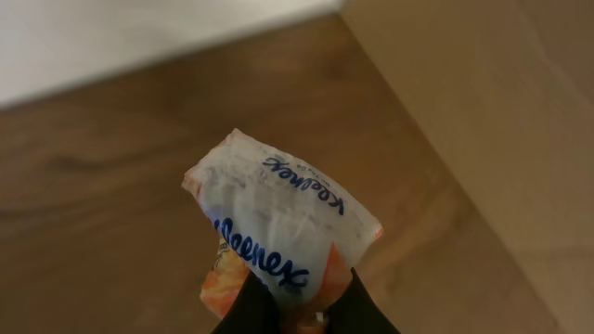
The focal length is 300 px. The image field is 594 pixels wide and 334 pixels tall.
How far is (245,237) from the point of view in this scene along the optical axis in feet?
0.26

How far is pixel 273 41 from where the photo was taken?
0.38 m

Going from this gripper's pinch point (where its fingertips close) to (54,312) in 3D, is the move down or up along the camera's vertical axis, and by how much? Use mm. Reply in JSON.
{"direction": "down", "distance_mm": 81}

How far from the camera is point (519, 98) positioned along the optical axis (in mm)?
274

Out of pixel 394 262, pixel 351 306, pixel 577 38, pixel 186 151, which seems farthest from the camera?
pixel 394 262

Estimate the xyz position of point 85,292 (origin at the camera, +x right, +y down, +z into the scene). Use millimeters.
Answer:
(-171, 104, 245)

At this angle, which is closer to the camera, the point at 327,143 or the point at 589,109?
the point at 589,109

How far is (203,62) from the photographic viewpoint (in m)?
0.34

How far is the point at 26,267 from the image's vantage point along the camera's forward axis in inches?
9.41

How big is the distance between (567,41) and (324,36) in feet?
0.85

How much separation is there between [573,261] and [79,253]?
459 mm

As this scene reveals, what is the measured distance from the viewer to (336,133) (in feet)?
1.20

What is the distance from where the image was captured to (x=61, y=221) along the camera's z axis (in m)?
0.26

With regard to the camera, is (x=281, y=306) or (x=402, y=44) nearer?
(x=281, y=306)

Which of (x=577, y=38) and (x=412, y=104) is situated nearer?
(x=577, y=38)

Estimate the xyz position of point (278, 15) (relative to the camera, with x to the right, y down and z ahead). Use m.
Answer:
(-0.019, -0.189, 0.376)

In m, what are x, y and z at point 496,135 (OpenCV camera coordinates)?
(0.207, -0.031, 0.307)

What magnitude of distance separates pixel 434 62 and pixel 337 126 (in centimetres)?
12.8

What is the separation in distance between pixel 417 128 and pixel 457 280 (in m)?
0.19

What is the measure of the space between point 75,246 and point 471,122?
0.40m

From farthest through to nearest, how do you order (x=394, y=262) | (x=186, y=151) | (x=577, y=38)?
(x=394, y=262) > (x=186, y=151) > (x=577, y=38)

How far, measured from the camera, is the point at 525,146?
0.937 feet

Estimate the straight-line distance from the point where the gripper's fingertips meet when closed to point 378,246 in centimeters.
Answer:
26.0

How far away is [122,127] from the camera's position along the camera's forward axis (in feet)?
0.97

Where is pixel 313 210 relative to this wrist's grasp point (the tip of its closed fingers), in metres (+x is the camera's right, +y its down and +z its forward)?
(0.005, -0.023, -0.015)

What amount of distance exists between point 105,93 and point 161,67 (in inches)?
2.45

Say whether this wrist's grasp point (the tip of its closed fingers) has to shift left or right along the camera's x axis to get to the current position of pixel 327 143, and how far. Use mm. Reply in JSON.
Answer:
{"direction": "right", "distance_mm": 39}
